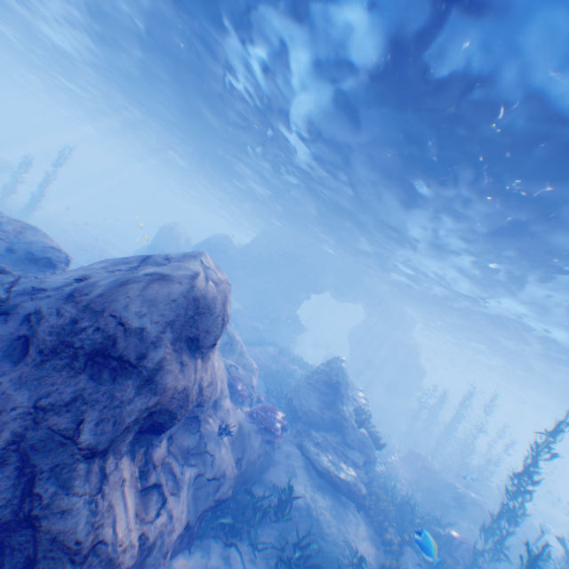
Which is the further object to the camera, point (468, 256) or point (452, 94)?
point (468, 256)

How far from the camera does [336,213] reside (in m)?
19.6

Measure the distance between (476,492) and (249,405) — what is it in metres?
18.1

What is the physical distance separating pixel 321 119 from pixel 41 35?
22.9 metres

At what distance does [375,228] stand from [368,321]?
21528 millimetres

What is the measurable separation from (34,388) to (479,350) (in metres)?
40.2

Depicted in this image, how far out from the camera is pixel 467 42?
20.7 feet

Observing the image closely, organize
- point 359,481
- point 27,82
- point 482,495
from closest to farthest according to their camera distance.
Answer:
point 359,481, point 482,495, point 27,82

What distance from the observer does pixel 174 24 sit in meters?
11.1

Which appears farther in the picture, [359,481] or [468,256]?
[468,256]

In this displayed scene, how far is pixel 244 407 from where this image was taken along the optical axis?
440 inches

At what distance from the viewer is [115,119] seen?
2975 centimetres

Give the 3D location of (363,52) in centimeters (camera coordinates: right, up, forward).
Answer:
(218, 641, 788)

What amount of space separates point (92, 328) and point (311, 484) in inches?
351

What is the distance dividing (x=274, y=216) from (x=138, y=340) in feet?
85.9

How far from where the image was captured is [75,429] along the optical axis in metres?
4.16

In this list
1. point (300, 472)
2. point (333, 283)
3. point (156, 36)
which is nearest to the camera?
point (300, 472)

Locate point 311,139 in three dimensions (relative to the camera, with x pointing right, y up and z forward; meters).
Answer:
(1.25, 6.68, 13.07)

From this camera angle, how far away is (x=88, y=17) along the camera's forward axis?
14.2m

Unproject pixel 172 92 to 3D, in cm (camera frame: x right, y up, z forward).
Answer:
(-653, 1121, 1664)

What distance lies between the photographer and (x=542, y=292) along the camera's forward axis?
1402 cm

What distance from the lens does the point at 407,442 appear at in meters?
25.9
